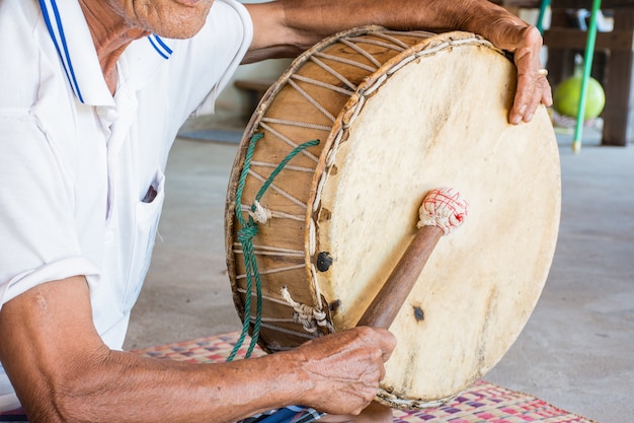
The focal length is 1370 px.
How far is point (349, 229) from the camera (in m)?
1.47
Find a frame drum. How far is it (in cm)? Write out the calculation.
Location: (381, 194)
Endpoints: (366, 29), (432, 404)
Span in pixels = √((432 - 366)² + (404 - 29)²) = 381 px
Actual span ≈ 43.2 cm
Depth = focal length · actual span / span in pixels = 1370 · 43.2 / 381 = 155.3 cm
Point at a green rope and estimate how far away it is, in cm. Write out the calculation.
Location: (247, 241)
Endpoints: (245, 357), (261, 134)
Span in pixels = √((261 - 245)² + (357 - 134)²) = 224 px
Actual span ≈ 25.1 cm
Depth = focal length · actual span / span in pixels = 1370 · 25.1 / 224 = 153.5 cm
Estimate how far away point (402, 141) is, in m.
1.53
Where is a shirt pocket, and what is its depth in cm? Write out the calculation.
Location: (144, 237)
Endpoints: (127, 311), (159, 169)
Span in pixels = √((159 - 127)² + (311 - 169)²) = 146 px
Actual span ≈ 15.8 cm
Depth = focal length · actual span / span in pixels = 1370 · 15.8 / 146 = 148.3 cm
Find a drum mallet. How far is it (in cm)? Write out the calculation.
Location: (416, 254)
Endpoints: (372, 326), (455, 190)
Span in pixels = √((455 - 372)² + (326 - 190)²) = 159 px
Actual span ≈ 17.5 cm
Depth = focal length · actual span / span in pixels = 1370 · 17.5 / 159 = 150.8 cm
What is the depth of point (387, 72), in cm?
148.8
